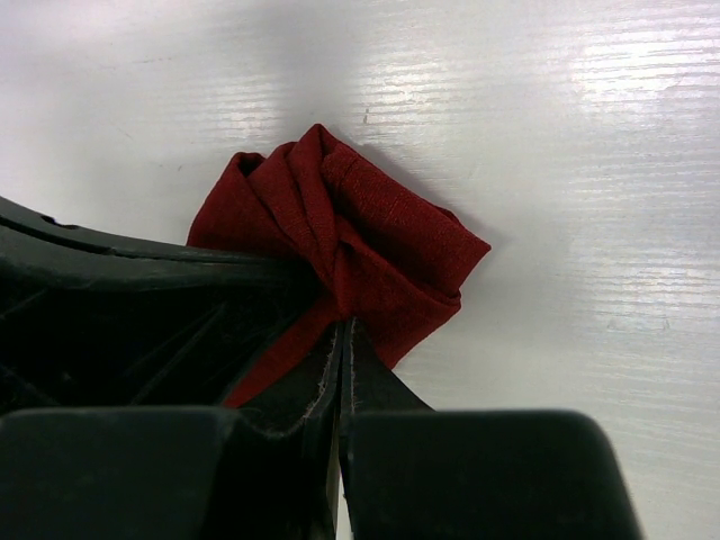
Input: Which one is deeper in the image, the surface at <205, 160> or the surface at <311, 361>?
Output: The surface at <205, 160>, it's more distant.
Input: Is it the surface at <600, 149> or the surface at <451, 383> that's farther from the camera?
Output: That would be the surface at <451, 383>.
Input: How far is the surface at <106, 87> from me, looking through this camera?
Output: Somewhere near 18.9 cm.
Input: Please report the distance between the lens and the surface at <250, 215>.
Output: The camera is 16.1 cm from the surface at <250, 215>.
